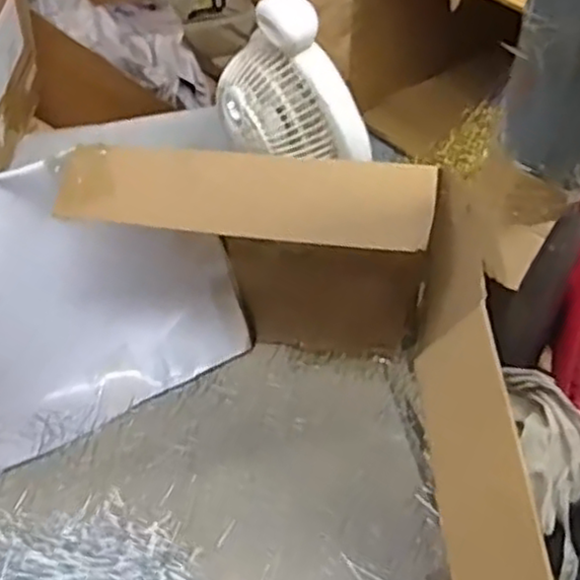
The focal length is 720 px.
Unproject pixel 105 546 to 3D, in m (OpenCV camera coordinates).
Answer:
(-0.125, 0.173, 0.490)

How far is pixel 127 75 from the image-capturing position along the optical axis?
1.370m

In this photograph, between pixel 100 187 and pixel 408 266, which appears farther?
pixel 408 266

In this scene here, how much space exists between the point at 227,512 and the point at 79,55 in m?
0.944

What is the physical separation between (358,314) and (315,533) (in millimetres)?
245

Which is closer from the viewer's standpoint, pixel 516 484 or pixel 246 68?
pixel 516 484

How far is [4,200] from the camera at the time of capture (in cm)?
76.7

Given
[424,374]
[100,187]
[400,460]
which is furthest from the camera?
[400,460]

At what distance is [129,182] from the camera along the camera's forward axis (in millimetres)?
687

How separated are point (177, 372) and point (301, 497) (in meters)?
0.208

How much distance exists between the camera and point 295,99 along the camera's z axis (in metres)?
0.886

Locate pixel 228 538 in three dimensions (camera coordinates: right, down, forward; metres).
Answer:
(-0.061, 0.245, 0.719)

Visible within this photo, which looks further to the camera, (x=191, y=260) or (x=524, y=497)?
(x=191, y=260)

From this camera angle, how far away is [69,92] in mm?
1344

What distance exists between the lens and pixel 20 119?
113.3 centimetres

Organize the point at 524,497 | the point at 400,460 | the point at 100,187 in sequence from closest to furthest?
the point at 524,497 → the point at 100,187 → the point at 400,460

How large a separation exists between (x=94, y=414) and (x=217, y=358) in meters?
0.154

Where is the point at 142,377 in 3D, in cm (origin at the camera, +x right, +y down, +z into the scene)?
(-17.0, 10.0, 82.7)

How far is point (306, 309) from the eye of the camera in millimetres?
846

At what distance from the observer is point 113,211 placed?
27.21 inches

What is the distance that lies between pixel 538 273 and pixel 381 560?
12.20 inches

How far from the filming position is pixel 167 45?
1509 mm

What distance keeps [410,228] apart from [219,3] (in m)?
1.659
